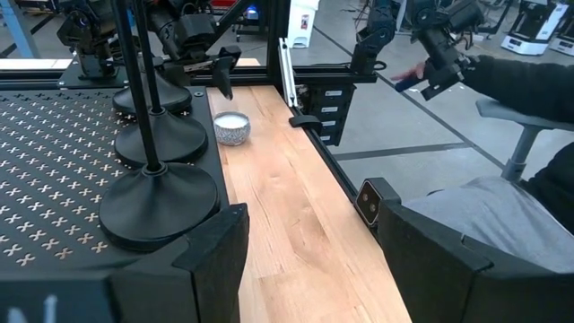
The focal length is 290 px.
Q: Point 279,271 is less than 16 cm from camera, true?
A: no
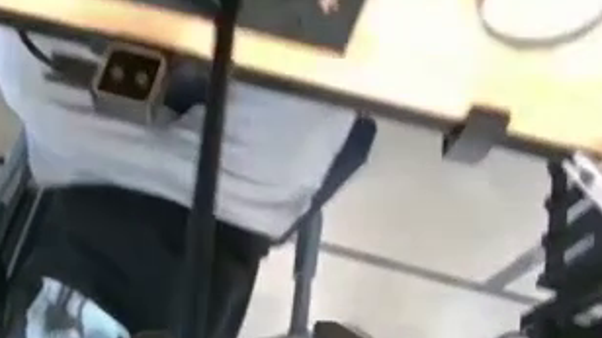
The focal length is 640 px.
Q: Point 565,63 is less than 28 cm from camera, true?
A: no
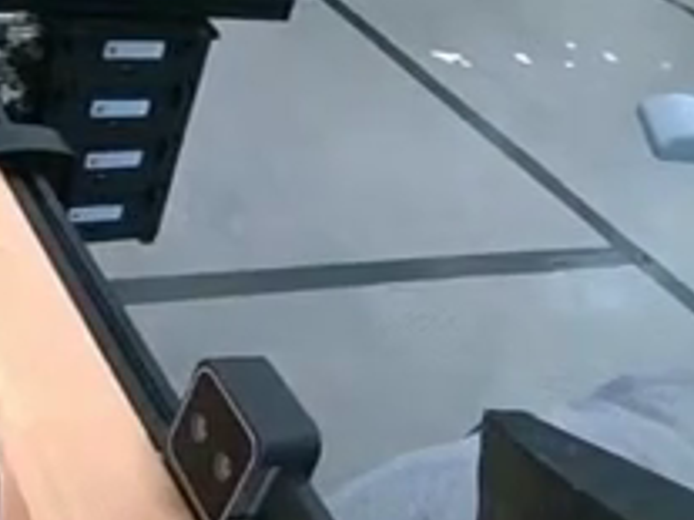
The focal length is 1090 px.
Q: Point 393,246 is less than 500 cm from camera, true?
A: yes
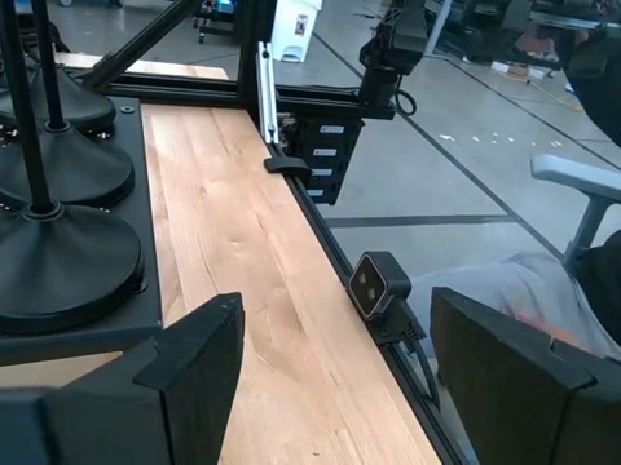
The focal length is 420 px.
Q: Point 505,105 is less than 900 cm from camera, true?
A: yes
